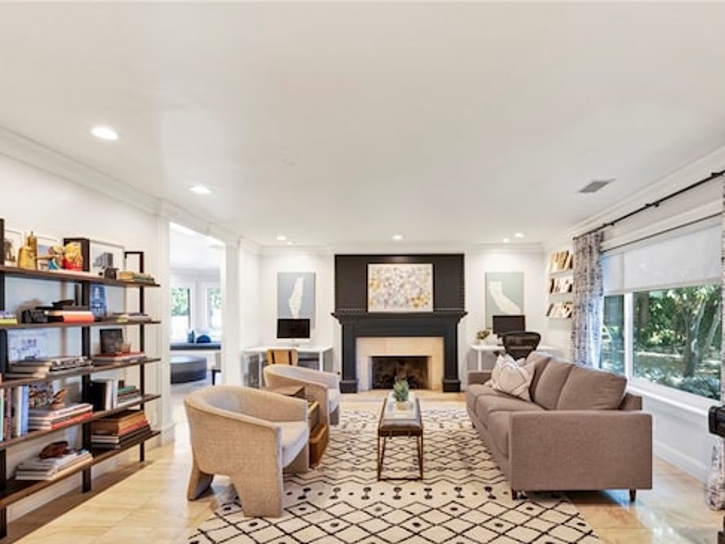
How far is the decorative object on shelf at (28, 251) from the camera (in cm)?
279.6
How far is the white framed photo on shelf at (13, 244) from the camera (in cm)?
280.3
